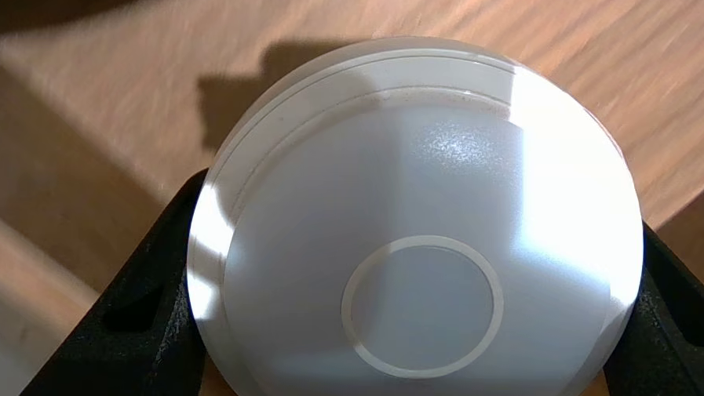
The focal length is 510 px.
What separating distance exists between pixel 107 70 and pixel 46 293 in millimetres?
80

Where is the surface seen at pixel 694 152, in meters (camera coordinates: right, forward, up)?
(0.129, 0.189, 0.017)

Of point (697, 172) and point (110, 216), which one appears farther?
point (697, 172)

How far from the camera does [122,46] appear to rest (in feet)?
0.55

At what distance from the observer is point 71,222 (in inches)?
5.41

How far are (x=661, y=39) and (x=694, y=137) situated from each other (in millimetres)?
40

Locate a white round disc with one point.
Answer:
(421, 305)

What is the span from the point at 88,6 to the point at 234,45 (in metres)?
0.05

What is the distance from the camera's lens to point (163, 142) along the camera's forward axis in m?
0.17

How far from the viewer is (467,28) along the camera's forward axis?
0.17m

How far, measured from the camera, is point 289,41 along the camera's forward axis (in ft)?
0.55

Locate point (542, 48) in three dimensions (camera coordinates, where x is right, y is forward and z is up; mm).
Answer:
(65, 173, 51)

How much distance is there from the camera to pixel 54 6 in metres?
0.16

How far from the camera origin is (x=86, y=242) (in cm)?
13.5

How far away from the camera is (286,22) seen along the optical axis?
167 mm

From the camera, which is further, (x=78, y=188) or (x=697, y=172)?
(x=697, y=172)
